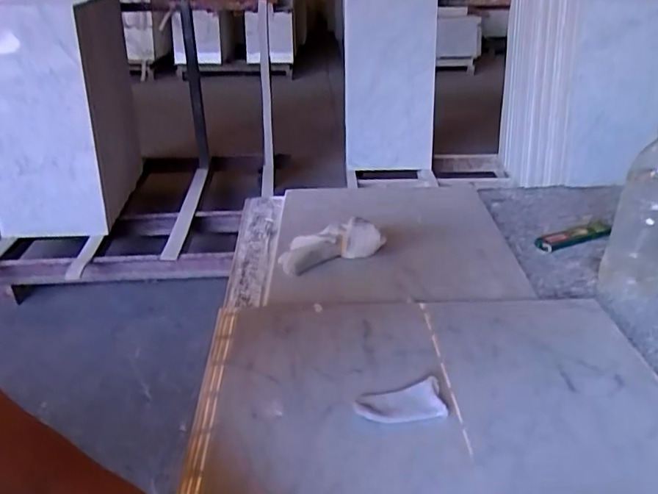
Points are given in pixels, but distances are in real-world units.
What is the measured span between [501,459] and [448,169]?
8.378ft

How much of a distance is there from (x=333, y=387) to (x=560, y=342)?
0.728 ft

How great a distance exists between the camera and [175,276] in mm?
2031

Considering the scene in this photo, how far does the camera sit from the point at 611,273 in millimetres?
625

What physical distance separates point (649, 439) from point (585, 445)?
5.0cm

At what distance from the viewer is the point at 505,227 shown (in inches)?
30.81

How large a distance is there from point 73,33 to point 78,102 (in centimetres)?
23.0

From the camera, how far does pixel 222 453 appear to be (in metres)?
0.41

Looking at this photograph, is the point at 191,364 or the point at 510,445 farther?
the point at 191,364

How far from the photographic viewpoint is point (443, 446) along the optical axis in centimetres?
41.2

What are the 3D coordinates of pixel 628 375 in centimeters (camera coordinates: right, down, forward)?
(26.3, 11.3, 48.3)

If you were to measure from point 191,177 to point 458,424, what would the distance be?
8.593 ft

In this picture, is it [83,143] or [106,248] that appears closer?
[83,143]

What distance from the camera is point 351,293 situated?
1.962ft

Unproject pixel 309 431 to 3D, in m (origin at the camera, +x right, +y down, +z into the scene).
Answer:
(-0.015, 0.146, 0.433)

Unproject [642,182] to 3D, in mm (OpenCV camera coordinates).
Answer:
(322, -66, 564)

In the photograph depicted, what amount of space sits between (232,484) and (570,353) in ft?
1.04

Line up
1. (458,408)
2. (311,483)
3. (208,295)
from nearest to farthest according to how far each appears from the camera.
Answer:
(311,483)
(458,408)
(208,295)

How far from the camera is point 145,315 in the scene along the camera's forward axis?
1.99 metres

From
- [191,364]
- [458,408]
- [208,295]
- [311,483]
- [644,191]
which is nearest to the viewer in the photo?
[311,483]

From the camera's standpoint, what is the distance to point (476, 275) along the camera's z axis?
647mm

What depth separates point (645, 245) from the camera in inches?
23.60

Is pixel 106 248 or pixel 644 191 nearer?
pixel 644 191
